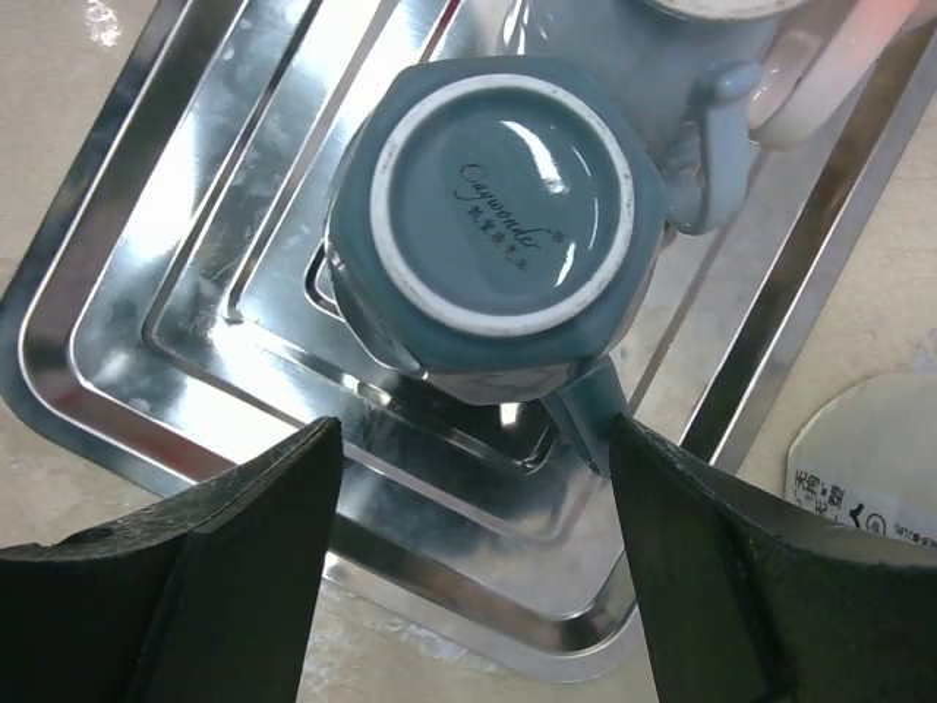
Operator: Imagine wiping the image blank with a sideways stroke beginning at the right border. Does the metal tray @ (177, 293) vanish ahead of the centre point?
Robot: no
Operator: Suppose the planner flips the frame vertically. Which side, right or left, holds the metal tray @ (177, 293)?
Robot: left
